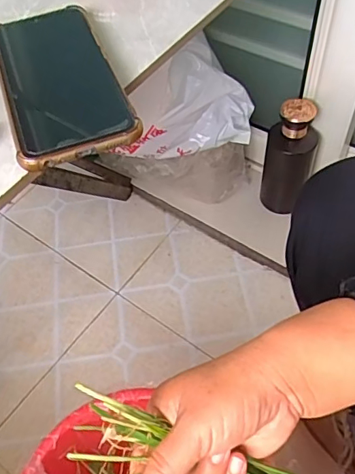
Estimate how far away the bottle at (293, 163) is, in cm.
81.0
